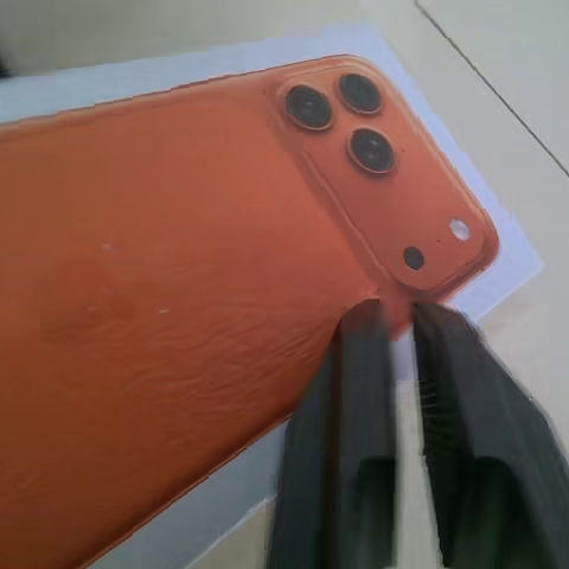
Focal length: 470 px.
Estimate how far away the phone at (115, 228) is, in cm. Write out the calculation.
Actual span ≈ 7.6 cm
Edge pixels: (34, 118), (266, 432)
Span in the image = √((266 − 34)² + (432 − 118)²) = 390 px
Depth = focal length × actual span / span in the image = 470 × 7.6 / 390 = 9.2 cm
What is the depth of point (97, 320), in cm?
8.2
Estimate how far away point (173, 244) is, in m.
0.092
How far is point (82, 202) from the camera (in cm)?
8.7
